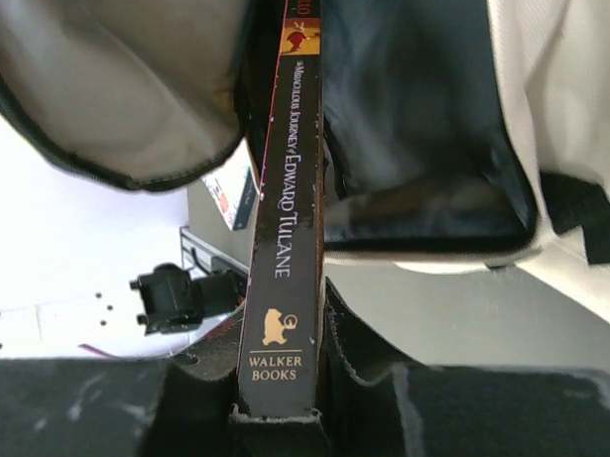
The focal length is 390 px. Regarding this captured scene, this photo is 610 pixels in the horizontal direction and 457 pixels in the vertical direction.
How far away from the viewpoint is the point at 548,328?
217 millimetres

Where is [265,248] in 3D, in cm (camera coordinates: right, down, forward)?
(-0.8, 0.4, 7.7)

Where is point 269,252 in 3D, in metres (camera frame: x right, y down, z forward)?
(-0.007, 0.005, 0.076)

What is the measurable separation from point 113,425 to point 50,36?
183 millimetres

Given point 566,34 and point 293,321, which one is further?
point 566,34

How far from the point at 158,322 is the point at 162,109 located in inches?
14.17

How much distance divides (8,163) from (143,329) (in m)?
0.41

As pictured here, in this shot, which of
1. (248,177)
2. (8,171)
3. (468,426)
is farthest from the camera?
(8,171)

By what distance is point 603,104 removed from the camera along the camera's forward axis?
144mm

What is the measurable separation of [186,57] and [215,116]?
0.04 metres

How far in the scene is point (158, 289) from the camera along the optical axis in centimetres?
50.9

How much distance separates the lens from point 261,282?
0.07 m

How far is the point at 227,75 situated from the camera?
0.728ft

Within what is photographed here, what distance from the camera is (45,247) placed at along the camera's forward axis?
70.8 centimetres

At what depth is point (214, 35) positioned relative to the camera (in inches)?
7.95

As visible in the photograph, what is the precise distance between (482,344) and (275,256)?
227mm

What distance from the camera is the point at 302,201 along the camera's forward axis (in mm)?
83

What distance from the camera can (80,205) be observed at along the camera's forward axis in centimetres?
72.8

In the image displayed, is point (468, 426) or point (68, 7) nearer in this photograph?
point (468, 426)

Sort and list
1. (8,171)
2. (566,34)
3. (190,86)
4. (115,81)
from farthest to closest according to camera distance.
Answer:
1. (8,171)
2. (190,86)
3. (115,81)
4. (566,34)

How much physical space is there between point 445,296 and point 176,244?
0.69m

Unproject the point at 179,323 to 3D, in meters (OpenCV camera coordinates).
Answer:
(-0.167, 0.126, 0.515)

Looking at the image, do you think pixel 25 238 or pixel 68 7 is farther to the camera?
pixel 25 238
